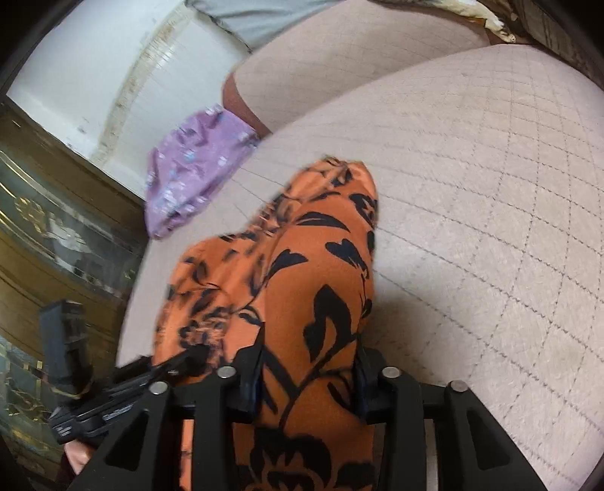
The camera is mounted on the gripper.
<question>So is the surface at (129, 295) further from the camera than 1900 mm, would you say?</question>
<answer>No.</answer>
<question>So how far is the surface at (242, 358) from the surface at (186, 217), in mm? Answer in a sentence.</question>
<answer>The surface at (186, 217) lies at a distance from the surface at (242, 358) of about 537 mm.</answer>
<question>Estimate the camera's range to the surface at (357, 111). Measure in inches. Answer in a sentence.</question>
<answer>Relative to the camera, the surface at (357, 111) sits at a depth of 12.1 in.</answer>
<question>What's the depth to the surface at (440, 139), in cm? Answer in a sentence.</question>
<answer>Seen from the camera, the surface at (440, 139) lies at a depth of 18.5 cm.</answer>
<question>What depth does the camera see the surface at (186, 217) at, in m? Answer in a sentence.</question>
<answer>In camera coordinates, the surface at (186, 217) has a depth of 0.519 m.</answer>
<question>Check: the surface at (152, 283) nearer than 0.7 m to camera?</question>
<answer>Yes.</answer>
